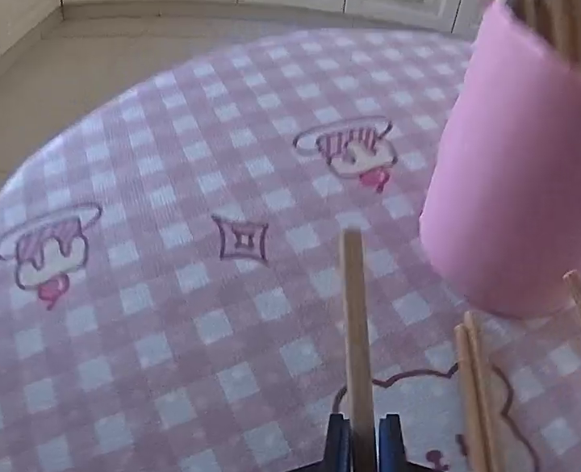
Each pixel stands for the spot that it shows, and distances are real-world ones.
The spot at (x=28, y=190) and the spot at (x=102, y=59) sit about 1.633 metres from each other.
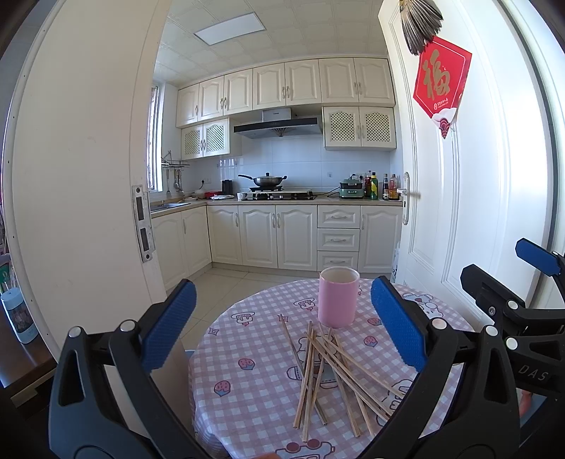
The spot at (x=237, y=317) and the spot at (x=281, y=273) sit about 1.822 metres from each other.
